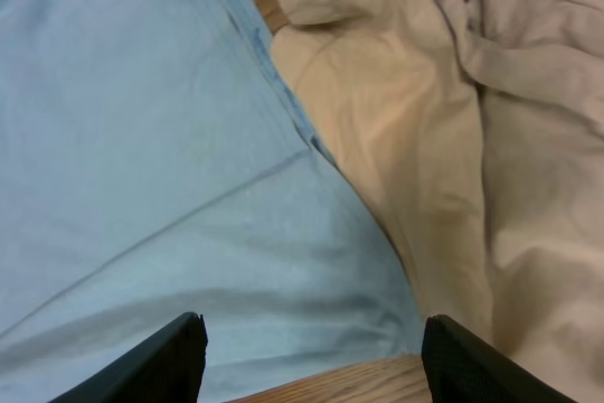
Does the hand's line of travel pass the cream garment near 367,66 at a distance of 1 inch or less?
No.

Does the blue fabric near 156,206 lie left or right of the jaws? Tell me briefly.
Hmm, left.

Specify the displacement of the fingertips to the tan cloth near 568,59, resolved along the gripper's left-right, up-down and forward-back axes. Report lengths in inches. Tell me briefly.
4 inches right, 2 inches up and 3 inches forward.

How far forward must the end effector still travel before its fingertips come level with the blue fabric near 156,206 in inches? Tell me briefly.
6 inches forward.

How far must I push the gripper forward so the fingertips line up with the cream garment near 367,66 in inches? Tell me briefly.
It's 6 inches.

